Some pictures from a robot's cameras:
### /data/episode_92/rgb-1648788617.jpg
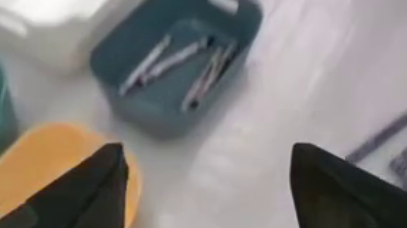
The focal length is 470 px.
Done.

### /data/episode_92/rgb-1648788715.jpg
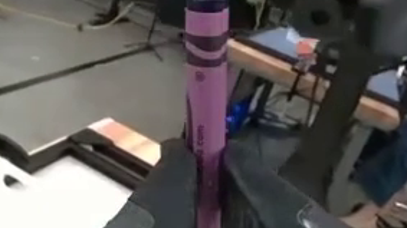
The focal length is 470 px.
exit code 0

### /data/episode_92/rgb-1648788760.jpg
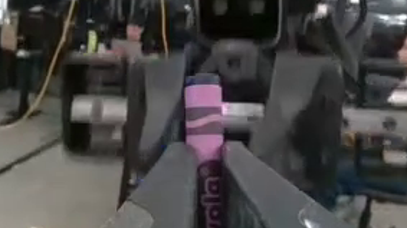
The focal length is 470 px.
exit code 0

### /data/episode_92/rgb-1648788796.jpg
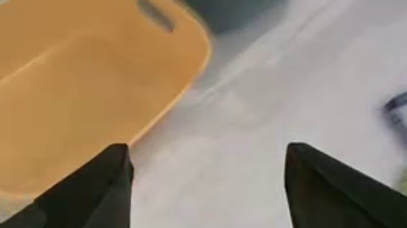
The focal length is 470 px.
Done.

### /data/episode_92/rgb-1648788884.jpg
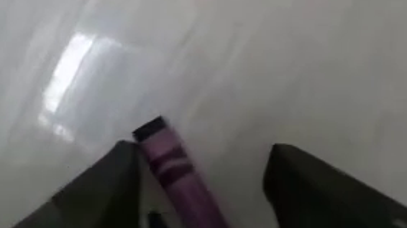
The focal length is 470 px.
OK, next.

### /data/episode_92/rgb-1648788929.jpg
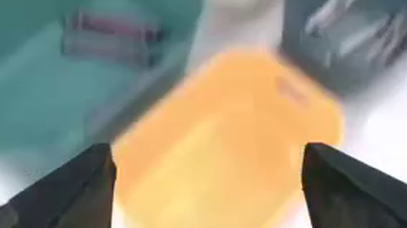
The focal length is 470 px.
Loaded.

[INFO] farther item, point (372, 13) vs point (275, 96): point (372, 13)
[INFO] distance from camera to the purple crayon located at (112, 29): 421 millimeters
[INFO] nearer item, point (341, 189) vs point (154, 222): point (341, 189)
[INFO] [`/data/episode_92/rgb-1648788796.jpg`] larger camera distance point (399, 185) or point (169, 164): point (399, 185)
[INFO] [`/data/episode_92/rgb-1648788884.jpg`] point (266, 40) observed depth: 104 millimeters
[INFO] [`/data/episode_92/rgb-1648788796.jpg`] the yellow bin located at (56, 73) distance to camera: 303 millimeters
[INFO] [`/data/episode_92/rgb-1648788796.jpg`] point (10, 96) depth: 281 millimeters
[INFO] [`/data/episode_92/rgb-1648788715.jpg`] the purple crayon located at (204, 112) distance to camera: 97 millimeters
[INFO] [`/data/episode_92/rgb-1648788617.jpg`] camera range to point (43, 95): 442 millimeters
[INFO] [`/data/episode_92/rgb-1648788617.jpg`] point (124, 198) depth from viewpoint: 99 millimeters
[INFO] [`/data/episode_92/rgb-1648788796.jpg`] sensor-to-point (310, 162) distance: 96 millimeters
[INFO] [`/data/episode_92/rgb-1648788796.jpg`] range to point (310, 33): 415 millimeters
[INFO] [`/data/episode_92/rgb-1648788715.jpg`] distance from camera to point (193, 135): 99 millimeters
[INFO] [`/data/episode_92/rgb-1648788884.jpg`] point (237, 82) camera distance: 103 millimeters
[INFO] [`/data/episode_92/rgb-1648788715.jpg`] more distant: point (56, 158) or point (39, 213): point (56, 158)
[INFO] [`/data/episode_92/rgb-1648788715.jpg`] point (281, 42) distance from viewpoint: 1984 millimeters
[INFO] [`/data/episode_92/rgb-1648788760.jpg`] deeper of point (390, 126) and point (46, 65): point (46, 65)
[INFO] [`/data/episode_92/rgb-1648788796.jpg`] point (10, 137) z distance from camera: 264 millimeters
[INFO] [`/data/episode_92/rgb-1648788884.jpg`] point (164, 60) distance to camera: 101 millimeters
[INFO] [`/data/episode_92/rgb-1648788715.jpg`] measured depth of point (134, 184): 732 millimeters
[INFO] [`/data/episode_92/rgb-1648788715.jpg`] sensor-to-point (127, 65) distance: 3466 millimeters
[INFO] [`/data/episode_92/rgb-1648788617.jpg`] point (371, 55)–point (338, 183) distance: 427 millimeters
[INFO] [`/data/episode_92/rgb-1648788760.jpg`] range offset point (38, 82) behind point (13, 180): 870 millimeters
